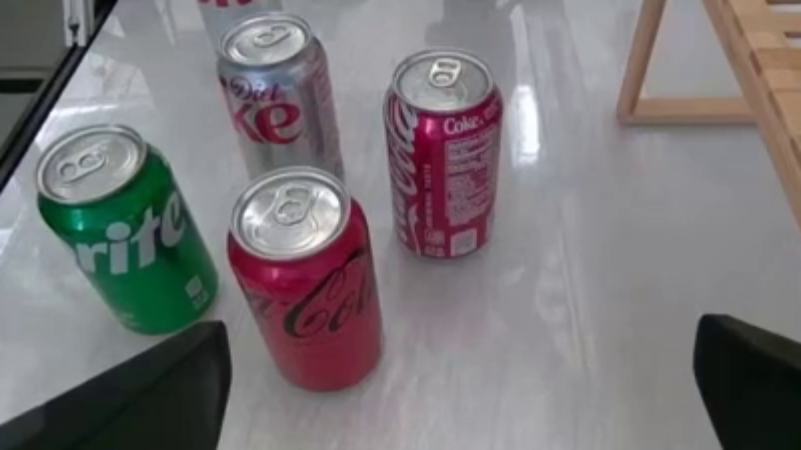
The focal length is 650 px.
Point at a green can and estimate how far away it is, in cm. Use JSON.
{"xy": [111, 201], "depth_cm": 30.8}
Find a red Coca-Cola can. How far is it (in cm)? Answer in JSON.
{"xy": [301, 265], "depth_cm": 27.9}
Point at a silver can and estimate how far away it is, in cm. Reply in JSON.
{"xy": [275, 77], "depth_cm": 36.5}
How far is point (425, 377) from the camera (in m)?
0.37
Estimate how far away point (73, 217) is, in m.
0.31
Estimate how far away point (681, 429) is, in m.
0.34
